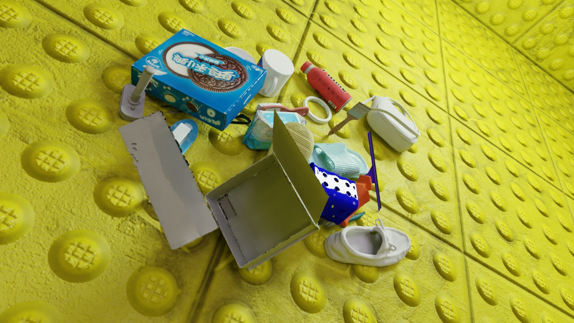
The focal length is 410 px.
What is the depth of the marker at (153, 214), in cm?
77.6
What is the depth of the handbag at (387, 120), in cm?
132.2
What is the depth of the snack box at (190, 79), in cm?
93.0
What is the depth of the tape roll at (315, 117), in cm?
118.7
